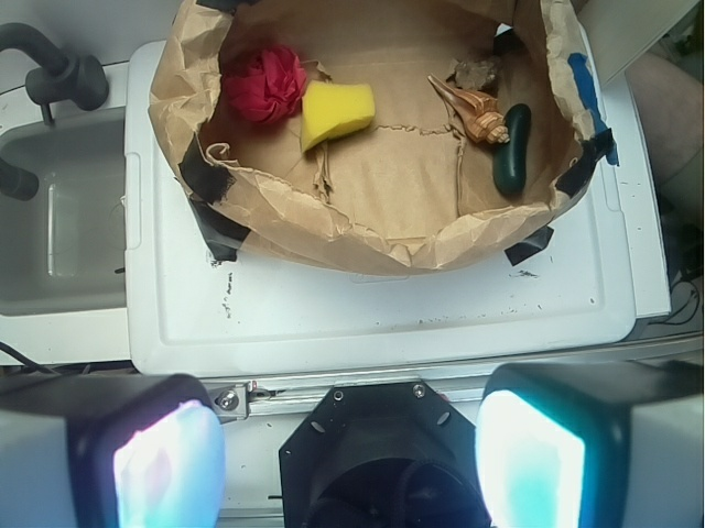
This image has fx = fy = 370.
<question>Find the white lid and give the pixel. It may not be in the frame, in which case answer "unknown".</question>
<answer>x=384, y=315</answer>
<question>Locate the shell and estimate the distance from the camera (centimetres). It may not be in the frame, in which case answer "unknown".</question>
<answer>x=474, y=109, 27 cm</answer>
